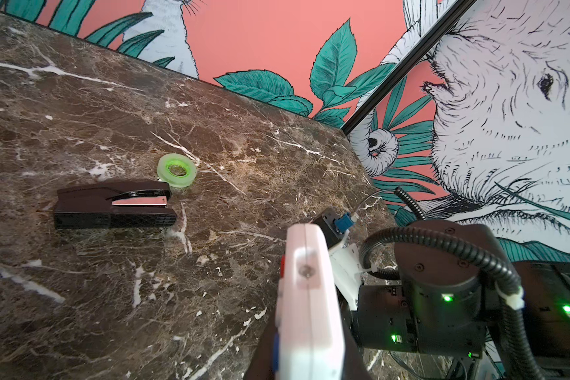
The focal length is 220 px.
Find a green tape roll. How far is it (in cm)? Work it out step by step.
Position in the image: (171, 160)
Edge pixels: (172, 186), (180, 154)
Size in pixels = √((180 − 172)² + (186 − 154)²) = 33 px
Physical size ≈ 5.0 cm
Depth = focal length × physical size / size in pixels = 220 × 5.0 / 33 = 33.3 cm
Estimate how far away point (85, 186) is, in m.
0.23
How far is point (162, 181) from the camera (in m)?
0.31
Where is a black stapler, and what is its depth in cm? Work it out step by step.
Position in the image: (123, 203)
Edge pixels: (114, 182), (115, 227)
Size in pixels = √((115 − 114)² + (227 − 182)²) = 45 px
Physical size ≈ 4.7 cm
Depth = focal length × physical size / size in pixels = 220 × 4.7 / 45 = 23.0 cm
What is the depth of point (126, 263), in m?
0.24
